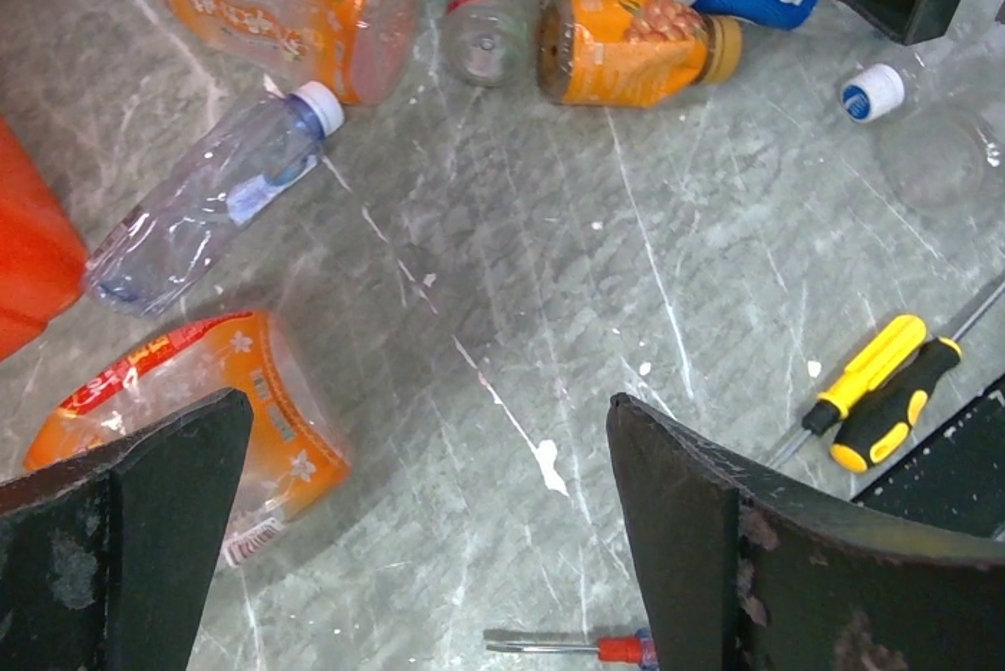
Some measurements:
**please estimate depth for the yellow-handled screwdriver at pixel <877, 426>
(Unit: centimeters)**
34.7 cm

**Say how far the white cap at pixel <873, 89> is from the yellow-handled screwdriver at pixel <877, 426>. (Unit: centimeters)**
21.2 cm

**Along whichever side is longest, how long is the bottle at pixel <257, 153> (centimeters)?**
17.6 cm

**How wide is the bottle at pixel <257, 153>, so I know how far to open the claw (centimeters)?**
5.3 cm

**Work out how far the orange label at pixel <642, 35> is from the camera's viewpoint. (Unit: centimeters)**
35.3 cm

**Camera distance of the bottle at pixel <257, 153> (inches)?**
13.8 in

